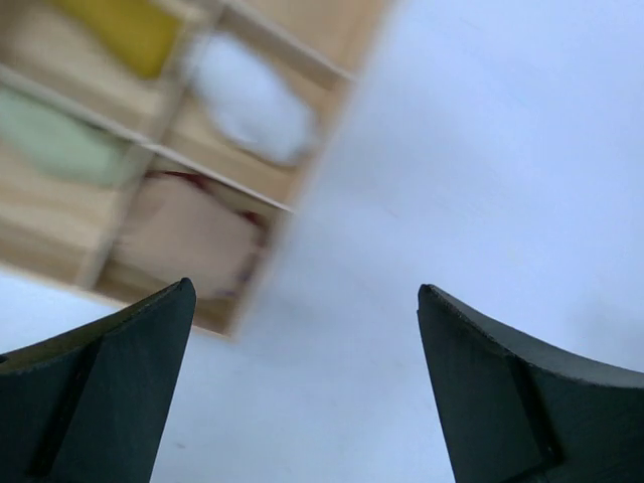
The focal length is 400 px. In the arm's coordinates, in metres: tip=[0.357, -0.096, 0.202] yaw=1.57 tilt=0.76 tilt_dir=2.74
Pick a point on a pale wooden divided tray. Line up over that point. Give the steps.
Pale wooden divided tray: pixel (58, 225)
Spot straight below the gripper: (234, 222)
Gap right in the picture ≈ -0.125 m
Gap up in the picture ≈ 0.003 m
Picture right, in the arm's axes = (cos(yaw), sin(yaw)) = (cos(1.57), sin(1.57)) = (0.001, 1.000)
Picture up, in the arm's axes = (-sin(yaw), cos(yaw)) = (-1.000, 0.001)
Move = gap right × picture right + gap up × picture up = -0.125 × (0.001, 1.000) + 0.003 × (-1.000, 0.001) = (-0.003, -0.125) m
Goal = tip + move = (0.357, -0.096) + (-0.003, -0.125) = (0.354, -0.221) m
Length of the move = √((-0.003)² + (-0.125)²) = 0.125 m
Lined up before the move (within 0.02 m)? 0.125 ≥ 0.02, so no
